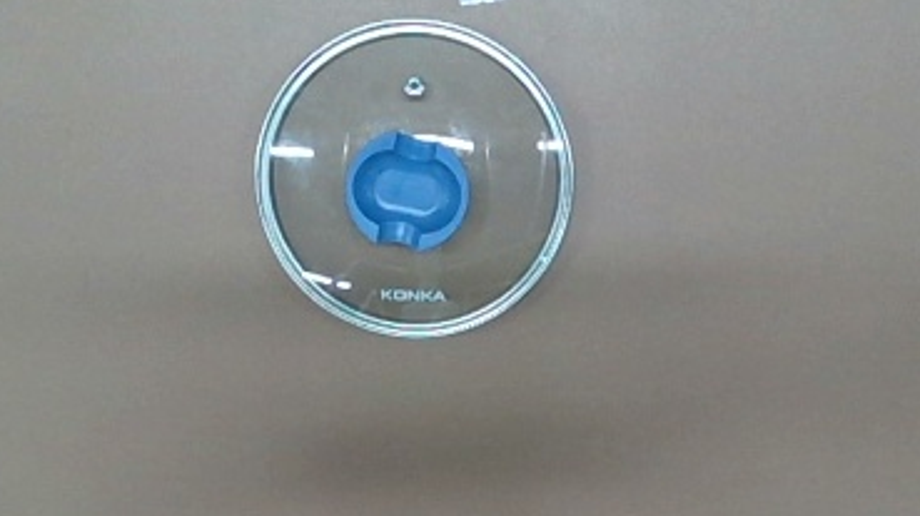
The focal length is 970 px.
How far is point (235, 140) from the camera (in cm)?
52.2
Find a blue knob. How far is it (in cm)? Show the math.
Pixel: (407, 193)
Endpoints: (348, 181), (466, 201)
Size in the image = √((466 - 348)² + (201 - 181)²) = 120 px
Actual size ≈ 6.0 cm
Depth = focal length × actual size / size in the image = 970 × 6.0 / 120 = 48.5 cm
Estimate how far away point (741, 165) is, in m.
0.525
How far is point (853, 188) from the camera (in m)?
0.529
